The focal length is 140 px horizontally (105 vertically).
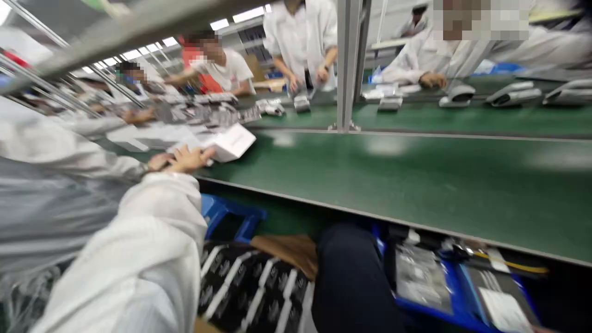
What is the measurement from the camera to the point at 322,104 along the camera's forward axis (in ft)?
3.574

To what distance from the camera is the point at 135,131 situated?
715 mm

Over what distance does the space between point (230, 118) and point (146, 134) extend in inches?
15.74

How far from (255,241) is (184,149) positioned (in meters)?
0.593

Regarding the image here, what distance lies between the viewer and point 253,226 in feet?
2.872

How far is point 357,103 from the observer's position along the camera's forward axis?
2.328 ft

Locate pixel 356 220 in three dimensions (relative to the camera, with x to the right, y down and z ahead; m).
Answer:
(0.138, 0.184, 0.355)

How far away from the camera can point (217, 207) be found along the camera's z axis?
0.691 meters

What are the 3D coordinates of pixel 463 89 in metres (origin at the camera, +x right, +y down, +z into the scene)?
(0.567, -0.342, 0.497)

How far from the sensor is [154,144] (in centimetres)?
69.0

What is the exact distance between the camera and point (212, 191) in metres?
0.702

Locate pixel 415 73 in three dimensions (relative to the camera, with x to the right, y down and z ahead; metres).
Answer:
(0.627, -0.656, 0.782)

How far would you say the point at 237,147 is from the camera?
440 mm

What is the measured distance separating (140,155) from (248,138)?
2.367ft

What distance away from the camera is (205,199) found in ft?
2.215
